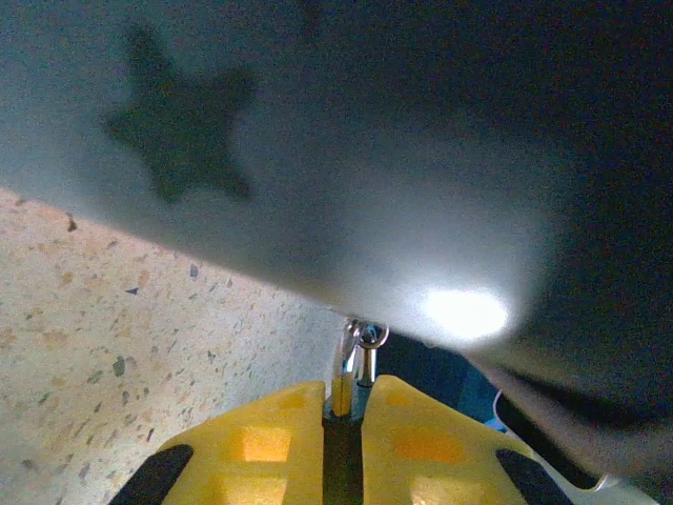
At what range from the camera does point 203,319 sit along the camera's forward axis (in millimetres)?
110

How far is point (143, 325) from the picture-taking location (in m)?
0.09

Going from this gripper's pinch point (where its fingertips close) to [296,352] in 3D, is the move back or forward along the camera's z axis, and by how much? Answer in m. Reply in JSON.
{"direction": "forward", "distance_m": 0.127}

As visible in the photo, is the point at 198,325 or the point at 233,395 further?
the point at 233,395

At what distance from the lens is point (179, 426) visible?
114mm

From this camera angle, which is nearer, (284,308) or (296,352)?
(284,308)

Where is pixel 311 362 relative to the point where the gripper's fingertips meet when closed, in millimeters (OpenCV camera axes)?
(-17, 38, 175)

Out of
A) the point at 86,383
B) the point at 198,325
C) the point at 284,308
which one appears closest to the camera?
the point at 86,383

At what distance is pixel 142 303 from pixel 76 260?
0.83 inches

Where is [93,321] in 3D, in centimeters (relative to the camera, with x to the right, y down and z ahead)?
(-4.3, 1.2, 7.1)

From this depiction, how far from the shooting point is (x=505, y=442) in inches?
2.54

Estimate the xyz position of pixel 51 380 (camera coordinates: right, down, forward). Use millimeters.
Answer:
(-46, 21, 66)

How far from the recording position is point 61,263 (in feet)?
0.20

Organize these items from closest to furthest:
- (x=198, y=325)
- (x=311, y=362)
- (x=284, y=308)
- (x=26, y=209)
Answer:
(x=26, y=209), (x=198, y=325), (x=284, y=308), (x=311, y=362)

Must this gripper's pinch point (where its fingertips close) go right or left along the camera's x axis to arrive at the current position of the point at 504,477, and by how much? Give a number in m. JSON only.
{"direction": "right", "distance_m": 0.022}

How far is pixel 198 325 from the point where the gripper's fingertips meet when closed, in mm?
43

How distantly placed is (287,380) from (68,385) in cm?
15.8

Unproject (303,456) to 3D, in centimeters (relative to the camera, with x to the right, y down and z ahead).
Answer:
(-0.5, 3.1, 6.1)

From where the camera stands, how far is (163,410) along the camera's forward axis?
10.3 centimetres

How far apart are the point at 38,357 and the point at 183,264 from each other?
0.04 m

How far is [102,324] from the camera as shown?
0.07m

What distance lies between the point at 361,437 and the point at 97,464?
0.189ft

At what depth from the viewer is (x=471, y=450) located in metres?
0.06

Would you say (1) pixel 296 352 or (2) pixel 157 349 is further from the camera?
(1) pixel 296 352

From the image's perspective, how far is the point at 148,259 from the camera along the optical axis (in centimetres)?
8.0

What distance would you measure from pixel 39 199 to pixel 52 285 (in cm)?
1.4
